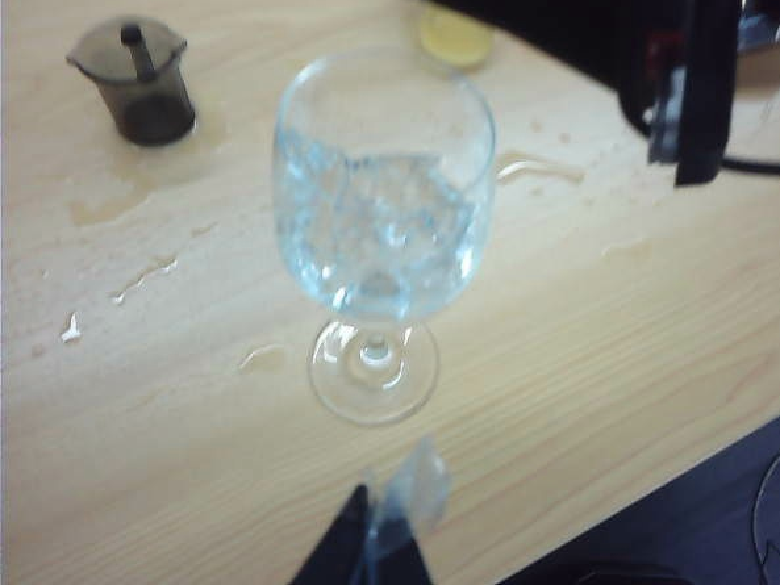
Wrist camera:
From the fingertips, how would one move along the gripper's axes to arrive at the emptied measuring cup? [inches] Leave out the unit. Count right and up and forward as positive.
(-7.4, +0.5, +13.4)
